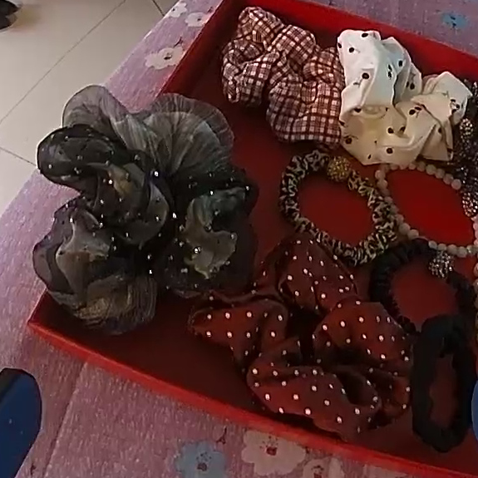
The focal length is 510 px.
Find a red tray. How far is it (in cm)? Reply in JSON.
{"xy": [162, 357], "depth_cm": 20.8}
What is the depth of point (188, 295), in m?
0.21
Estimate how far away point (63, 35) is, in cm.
149.1
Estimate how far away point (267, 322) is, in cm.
20.4
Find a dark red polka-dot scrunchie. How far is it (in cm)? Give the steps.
Pixel: (319, 353)
Edge pixels: (257, 399), (365, 300)
Size in the image = √((365 - 257)² + (399 - 300)²) = 147 px
True size ≈ 5.8 cm
Depth = focal length · true size / size in the image = 510 · 5.8 / 147 = 20.1 cm
